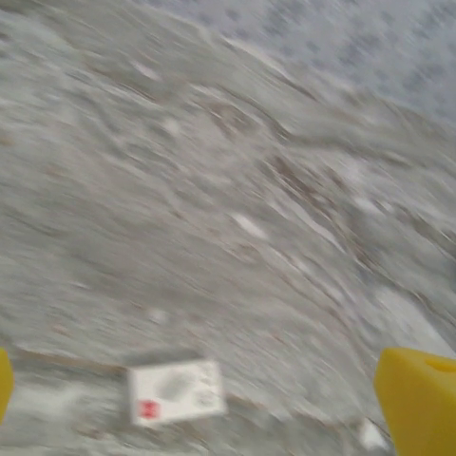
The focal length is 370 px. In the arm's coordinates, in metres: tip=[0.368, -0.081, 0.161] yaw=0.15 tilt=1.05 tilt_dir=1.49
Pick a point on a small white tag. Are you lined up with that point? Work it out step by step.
Small white tag: pixel (175, 391)
Spot straight below the gripper: (94, 418)
Offset right in the picture: about 0.043 m
Offset up in the picture: about 0.015 m
Picture right, in the arm's axes = (cos(yaw), sin(yaw)) = (cos(0.15), sin(0.15)) = (0.989, 0.149)
Picture up, in the arm's axes = (-sin(yaw), cos(yaw)) = (-0.149, 0.989)
Move = offset right * picture right + offset up * picture up = 0.043 * (0.989, 0.149) + 0.015 * (-0.149, 0.989) = (0.040, 0.021) m
New position = tip + move = (0.368, -0.081) + (0.040, 0.021) = (0.408, -0.060) m
Distance to move = sqrt(0.040^2 + 0.021^2) = 0.045 m
Lined up (within 0.02 m)? 0.045 >= 0.02, so no
